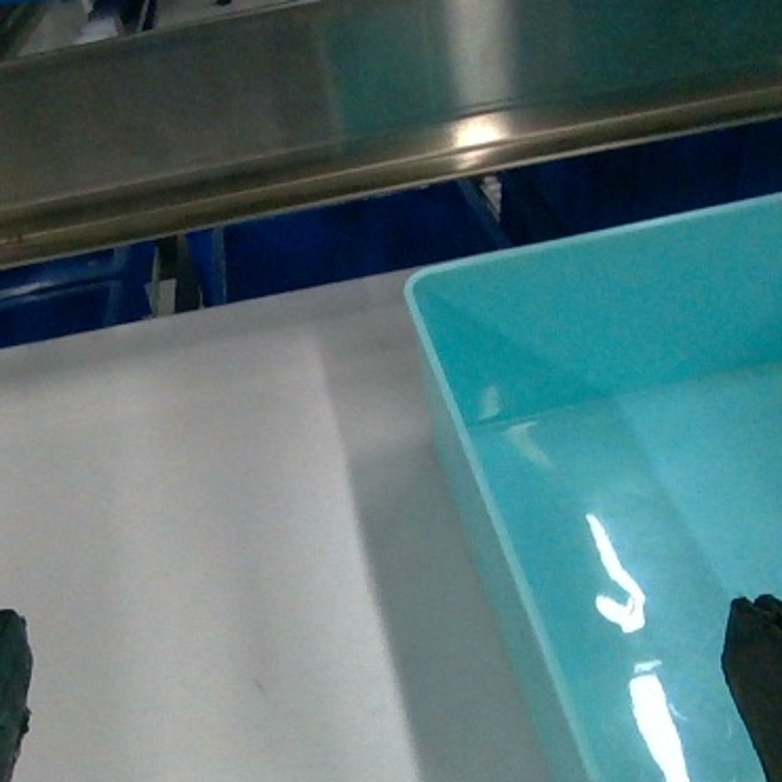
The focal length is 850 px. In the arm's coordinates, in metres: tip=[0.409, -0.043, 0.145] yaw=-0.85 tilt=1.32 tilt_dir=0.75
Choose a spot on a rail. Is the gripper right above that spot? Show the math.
Rail: pixel (251, 131)
Going straight down, the gripper lands: below the image
Gap right in the image: about -0.048 m
Gap up in the image: about 0.354 m
Image right, in the arm's axes = (cos(yaw), sin(yaw)) = (cos(-0.85), sin(-0.85)) = (0.660, -0.751)
Image up, in the arm's axes = (-sin(yaw), cos(yaw)) = (0.751, 0.660)
Move = gap right * image right + gap up * image up = -0.048 * (0.660, -0.751) + 0.354 * (0.751, 0.660) = (0.234, 0.270) m
Goal = tip + move = (0.409, -0.043) + (0.234, 0.270) = (0.643, 0.227) m
Length of the move = sqrt(0.234^2 + 0.270^2) = 0.357 m
Lined up (within 0.02 m)? 0.357 >= 0.02, so no
